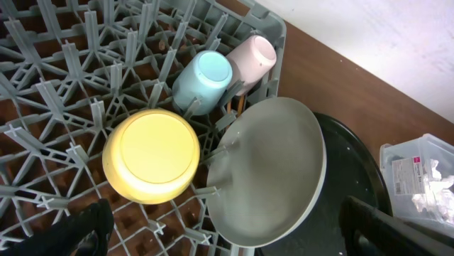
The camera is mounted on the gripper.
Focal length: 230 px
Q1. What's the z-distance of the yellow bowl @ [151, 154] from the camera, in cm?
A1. 25.4 cm

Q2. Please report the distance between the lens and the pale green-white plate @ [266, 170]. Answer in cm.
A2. 29.2 cm

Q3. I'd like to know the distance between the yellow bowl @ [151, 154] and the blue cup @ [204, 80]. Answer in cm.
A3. 11.4 cm

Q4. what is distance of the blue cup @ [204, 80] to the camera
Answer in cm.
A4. 29.7 cm

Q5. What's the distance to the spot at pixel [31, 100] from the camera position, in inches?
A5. 11.5 in

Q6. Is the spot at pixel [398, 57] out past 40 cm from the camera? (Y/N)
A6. Y

